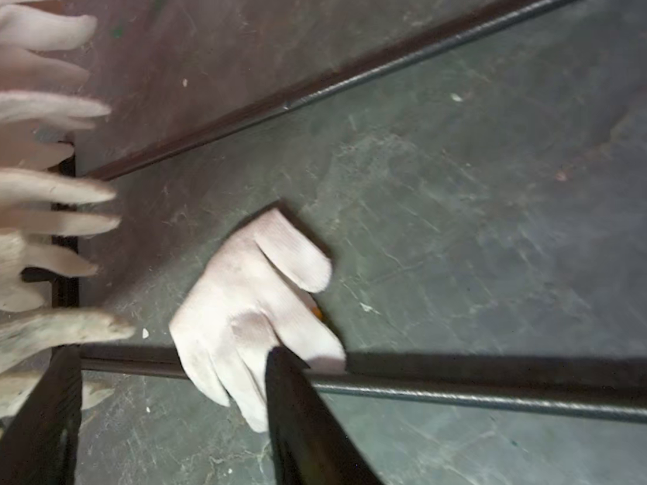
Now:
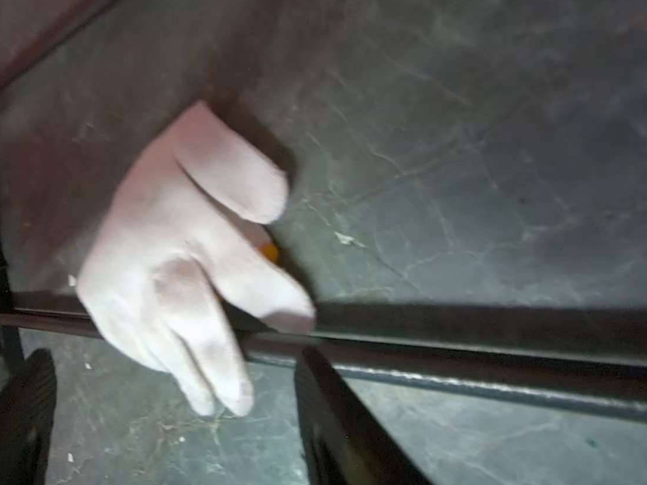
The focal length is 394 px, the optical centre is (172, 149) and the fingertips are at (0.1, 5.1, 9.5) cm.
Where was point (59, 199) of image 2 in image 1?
[145, 266]
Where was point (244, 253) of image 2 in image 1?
[300, 310]
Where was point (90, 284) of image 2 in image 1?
[182, 325]
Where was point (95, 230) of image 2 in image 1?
[190, 286]
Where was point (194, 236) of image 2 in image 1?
[264, 297]
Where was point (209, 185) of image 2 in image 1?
[279, 263]
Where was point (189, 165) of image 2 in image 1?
[266, 248]
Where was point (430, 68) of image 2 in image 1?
[417, 208]
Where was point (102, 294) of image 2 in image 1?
[189, 334]
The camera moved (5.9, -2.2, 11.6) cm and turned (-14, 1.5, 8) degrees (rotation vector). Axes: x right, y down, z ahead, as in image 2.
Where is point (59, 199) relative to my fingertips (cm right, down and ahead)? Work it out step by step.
In image 1: (145, 266)
Lens distortion: small
With the camera's turn undone = (145, 266) rotated by (14, -1.5, -8) degrees = (145, 170)
Parallax in x = 145 − 59 = 86 px
Pixels from centre = 145 − 172 = -27 px
Depth = (focal length × move right − pixels from centre × move ahead) / parallax = (394 × 5.9 − (-27) × 11.6) / 86 = (2324.6 − (-313.2)) / 86 = 2637.8 / 86 = 30.7 cm
Right of the camera ≈ -8.8 cm
Down from the camera ≈ 3.7 cm
Offset = (right, down, depth) − fingertips = (-8.8, 3.7, 30.7) − (0.1, 5.1, 9.5) = (-8.9, -1.4, 21.2) cm
Between the fingers? no
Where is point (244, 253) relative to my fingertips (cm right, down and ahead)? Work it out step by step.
In image 1: (300, 310)
Lens distortion: small, but non-square pixels can throw off triangulation
Estimated depth ≈ 18.1 cm
Right of the camera ≈ 3.3 cm
Down from the camera ≈ 4.5 cm
Offset = (right, down, depth) − fingertips = (3.3, 4.5, 18.1) − (0.1, 5.1, 9.5) = (3.2, -0.6, 8.6) cm
Between the fingers? no
